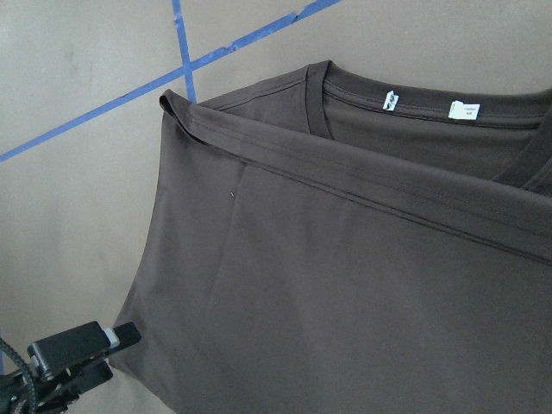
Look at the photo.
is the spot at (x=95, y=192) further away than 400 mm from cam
yes
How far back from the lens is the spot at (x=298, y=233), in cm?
Its depth is about 34.9 cm.
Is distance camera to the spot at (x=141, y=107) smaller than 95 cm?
yes
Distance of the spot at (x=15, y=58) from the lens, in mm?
Estimated at 561 mm.
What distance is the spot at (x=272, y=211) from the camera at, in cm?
Close to 36.2 cm.
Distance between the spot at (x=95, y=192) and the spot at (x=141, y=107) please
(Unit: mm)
About 118 mm, straight-line.
